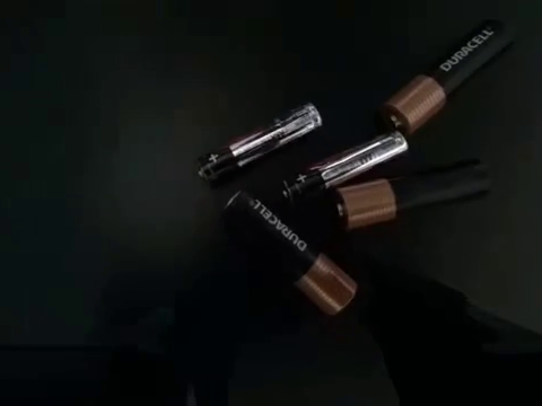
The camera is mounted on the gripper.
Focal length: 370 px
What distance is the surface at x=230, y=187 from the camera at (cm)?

12.8 cm.

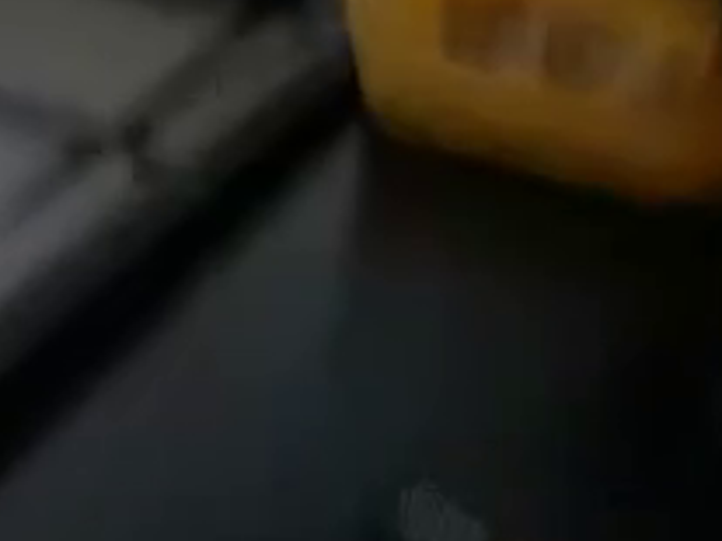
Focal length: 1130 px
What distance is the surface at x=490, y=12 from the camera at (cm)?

43.3 cm.

